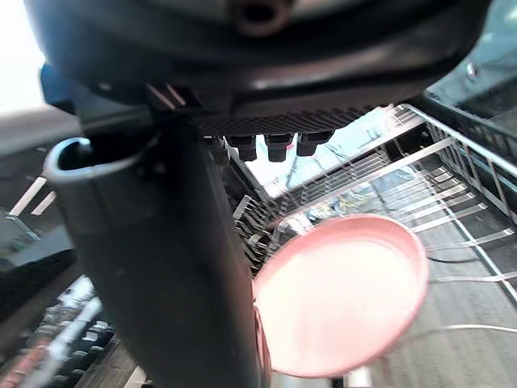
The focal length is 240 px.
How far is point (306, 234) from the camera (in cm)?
34.8
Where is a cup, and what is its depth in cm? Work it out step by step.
Pixel: (339, 292)
Edges: (325, 221), (363, 365)
Apparent size = √((363 − 325)² + (365 − 221)²) = 149 px
True size ≈ 17.2 cm
Distance = focal length × true size / apparent size = 240 × 17.2 / 149 = 27.7 cm
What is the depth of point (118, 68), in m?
0.043
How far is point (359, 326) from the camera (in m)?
0.227
